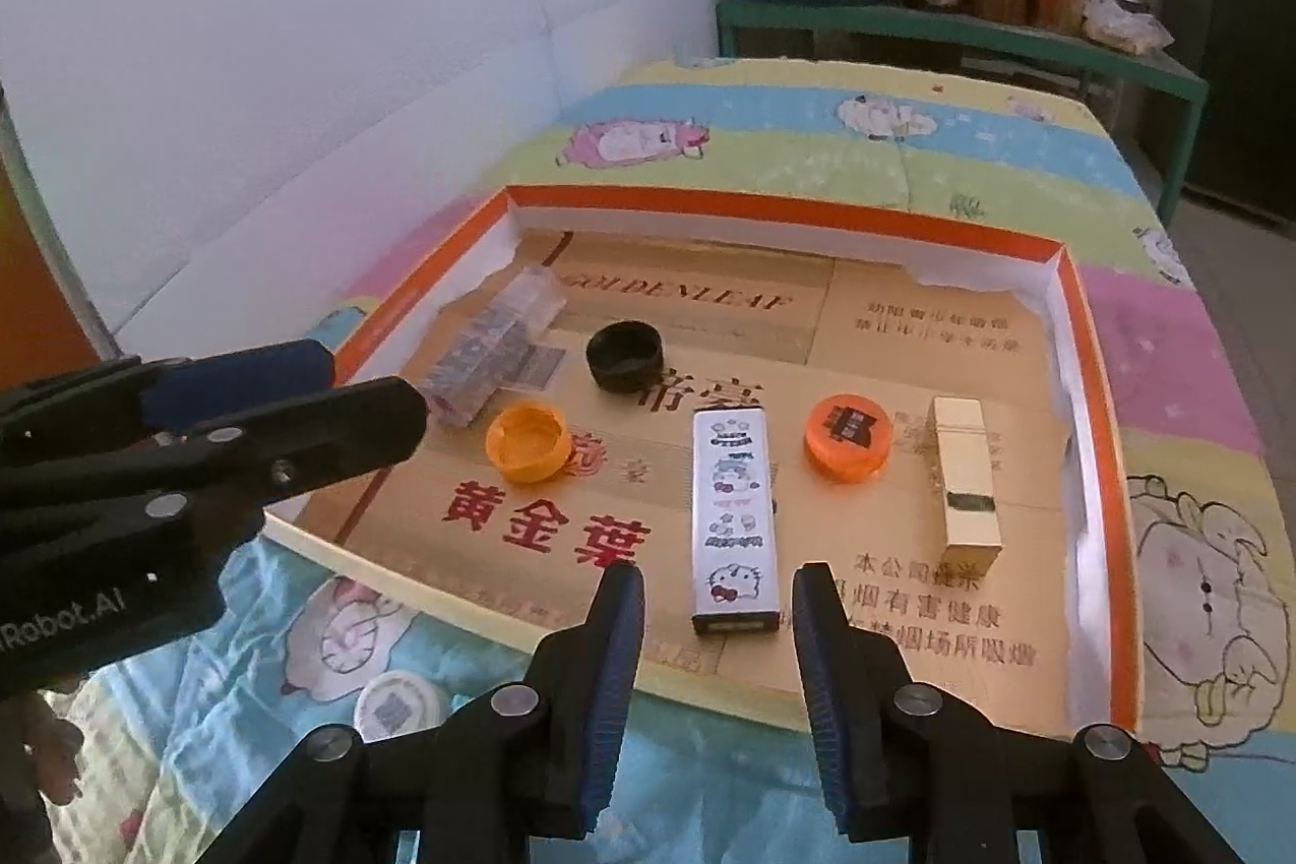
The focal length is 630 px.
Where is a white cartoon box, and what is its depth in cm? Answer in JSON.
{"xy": [732, 520], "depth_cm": 18.8}
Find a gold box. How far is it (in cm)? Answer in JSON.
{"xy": [966, 500], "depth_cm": 18.1}
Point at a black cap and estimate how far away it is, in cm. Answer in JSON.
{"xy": [625, 355], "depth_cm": 24.8}
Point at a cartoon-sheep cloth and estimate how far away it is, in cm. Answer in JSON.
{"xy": [837, 149], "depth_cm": 41.2}
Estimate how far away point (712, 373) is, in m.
0.25
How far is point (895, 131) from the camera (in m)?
0.44
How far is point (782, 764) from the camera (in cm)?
14.8
